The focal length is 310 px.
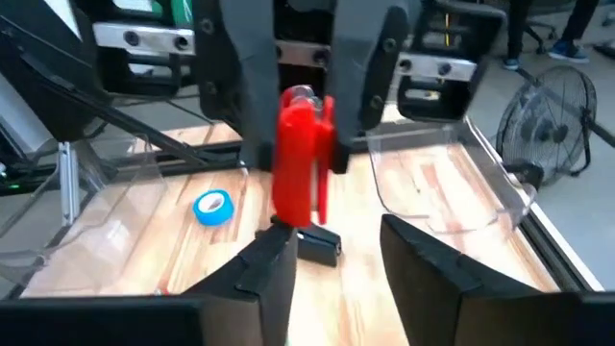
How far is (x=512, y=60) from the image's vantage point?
267.7cm

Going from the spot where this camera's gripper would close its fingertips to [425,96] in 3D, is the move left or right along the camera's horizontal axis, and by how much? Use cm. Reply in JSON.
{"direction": "right", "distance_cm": 5.1}

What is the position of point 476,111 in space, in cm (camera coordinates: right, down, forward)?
(118.0, -44.6, 222.7)

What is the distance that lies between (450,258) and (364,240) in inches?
15.25

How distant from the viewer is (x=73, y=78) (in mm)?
527

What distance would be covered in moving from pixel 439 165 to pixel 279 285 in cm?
53.2

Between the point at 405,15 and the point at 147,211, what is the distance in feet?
1.86

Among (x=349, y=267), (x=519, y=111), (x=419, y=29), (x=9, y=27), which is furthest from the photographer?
(x=519, y=111)

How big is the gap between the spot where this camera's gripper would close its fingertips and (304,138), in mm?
41

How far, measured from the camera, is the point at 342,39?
112 mm

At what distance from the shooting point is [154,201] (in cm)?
58.1

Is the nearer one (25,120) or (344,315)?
(344,315)

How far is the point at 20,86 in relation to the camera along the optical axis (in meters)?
0.48

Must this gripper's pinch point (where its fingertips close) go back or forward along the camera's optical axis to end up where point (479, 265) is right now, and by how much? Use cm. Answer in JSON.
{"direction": "back", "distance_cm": 4.0}

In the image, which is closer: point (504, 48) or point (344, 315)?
point (344, 315)

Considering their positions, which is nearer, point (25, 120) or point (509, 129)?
point (509, 129)

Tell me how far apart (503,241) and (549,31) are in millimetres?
3549

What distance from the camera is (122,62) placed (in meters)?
0.15

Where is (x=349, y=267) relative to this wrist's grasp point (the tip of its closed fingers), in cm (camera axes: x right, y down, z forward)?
(3.9, 11.0, 31.0)

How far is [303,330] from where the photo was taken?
0.36 m

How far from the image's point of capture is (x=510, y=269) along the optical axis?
0.38 meters

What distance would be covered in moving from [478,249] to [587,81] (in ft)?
5.38

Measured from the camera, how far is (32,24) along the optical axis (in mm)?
506

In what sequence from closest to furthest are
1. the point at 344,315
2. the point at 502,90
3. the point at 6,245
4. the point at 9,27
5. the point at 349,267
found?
1. the point at 344,315
2. the point at 349,267
3. the point at 9,27
4. the point at 6,245
5. the point at 502,90

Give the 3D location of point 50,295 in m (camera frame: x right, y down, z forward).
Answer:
(-0.382, 0.179, 0.447)

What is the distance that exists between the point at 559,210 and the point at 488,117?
861mm

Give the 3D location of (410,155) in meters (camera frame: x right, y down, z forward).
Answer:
(0.185, -0.033, 0.583)
